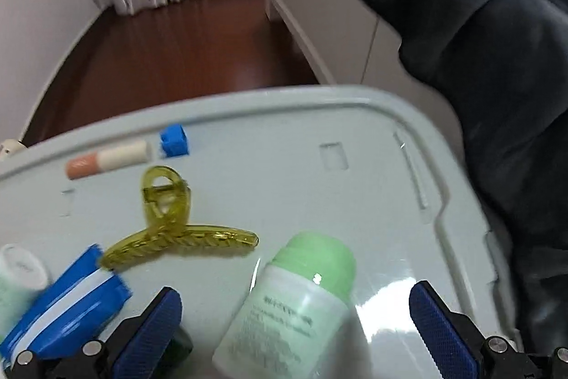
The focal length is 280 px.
Measured end to end, the green cap at pixel <315, 256> is approximately 4 centimeters.
In the real scene, the yellow hair clip at pixel <166, 205> and the blue packet at pixel <87, 296> are separated by 8 centimeters, point to point.
The depth of the green cap at pixel <315, 256> is 13 centimeters.
